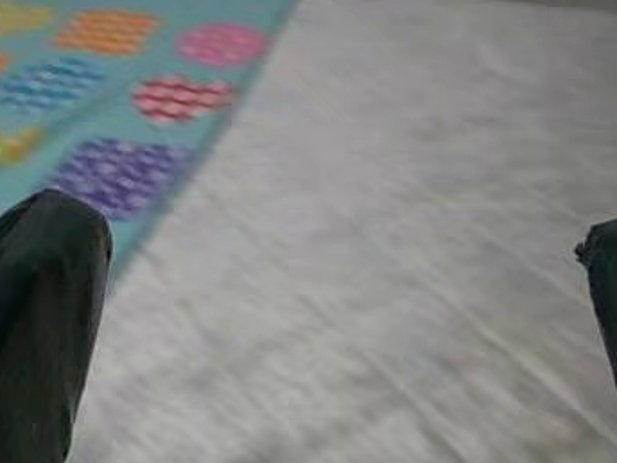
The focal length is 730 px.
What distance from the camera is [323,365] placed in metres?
0.581

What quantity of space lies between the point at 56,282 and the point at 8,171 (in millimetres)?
753

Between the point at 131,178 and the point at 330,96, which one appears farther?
the point at 330,96

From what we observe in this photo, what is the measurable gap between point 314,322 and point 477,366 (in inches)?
5.35

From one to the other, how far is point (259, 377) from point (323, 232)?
188 millimetres

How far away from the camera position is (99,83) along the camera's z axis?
924mm

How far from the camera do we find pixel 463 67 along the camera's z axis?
39.35 inches

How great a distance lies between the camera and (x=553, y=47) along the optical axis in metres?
1.062

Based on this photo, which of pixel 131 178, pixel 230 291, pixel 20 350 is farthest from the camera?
pixel 131 178

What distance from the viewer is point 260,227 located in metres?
0.717

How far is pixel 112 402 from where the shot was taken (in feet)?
1.795

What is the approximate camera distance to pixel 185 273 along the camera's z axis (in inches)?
25.96

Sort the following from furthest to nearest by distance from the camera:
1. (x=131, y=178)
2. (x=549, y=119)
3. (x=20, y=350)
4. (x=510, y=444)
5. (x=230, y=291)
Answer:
(x=549, y=119) → (x=131, y=178) → (x=230, y=291) → (x=510, y=444) → (x=20, y=350)

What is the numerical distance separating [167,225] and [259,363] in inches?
7.82

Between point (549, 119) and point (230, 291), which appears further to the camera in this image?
point (549, 119)

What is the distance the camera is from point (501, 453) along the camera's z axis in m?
0.521

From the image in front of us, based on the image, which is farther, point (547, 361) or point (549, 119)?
point (549, 119)

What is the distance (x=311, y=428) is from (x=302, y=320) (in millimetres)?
108

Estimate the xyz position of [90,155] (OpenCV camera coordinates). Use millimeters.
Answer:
(-241, -84, 801)

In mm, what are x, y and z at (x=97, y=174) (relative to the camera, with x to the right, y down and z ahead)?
(-224, -60, 770)

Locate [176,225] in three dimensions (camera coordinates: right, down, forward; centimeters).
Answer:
(-12.9, -0.6, 71.5)

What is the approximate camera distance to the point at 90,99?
2.937 ft

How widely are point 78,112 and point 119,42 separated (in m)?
0.191
